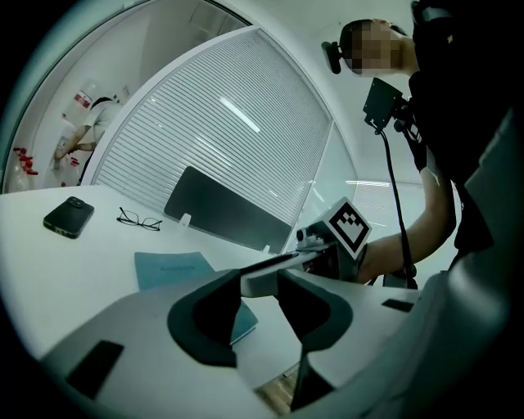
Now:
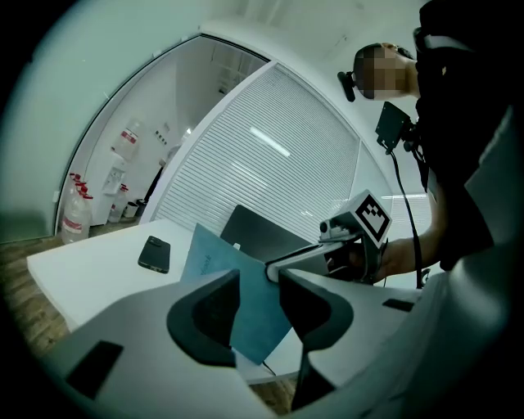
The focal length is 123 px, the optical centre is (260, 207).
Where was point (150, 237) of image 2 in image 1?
[70, 198]
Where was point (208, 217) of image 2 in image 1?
[153, 182]
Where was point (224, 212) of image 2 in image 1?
[173, 176]
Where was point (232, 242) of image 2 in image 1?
[180, 215]
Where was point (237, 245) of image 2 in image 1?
[187, 217]
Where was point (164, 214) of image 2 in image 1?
[104, 180]
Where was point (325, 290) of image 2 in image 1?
on the gripper
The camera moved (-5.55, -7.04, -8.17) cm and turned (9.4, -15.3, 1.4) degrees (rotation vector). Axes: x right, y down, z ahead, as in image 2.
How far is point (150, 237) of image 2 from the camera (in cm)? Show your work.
Same point in image 1: (70, 198)
Lens distortion: too large to triangulate
Depth by eye ≈ 28.3 cm
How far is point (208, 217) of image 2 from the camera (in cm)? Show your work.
Same point in image 1: (153, 182)
Lens distortion: too large to triangulate
Depth by eye ≈ 63.7 cm
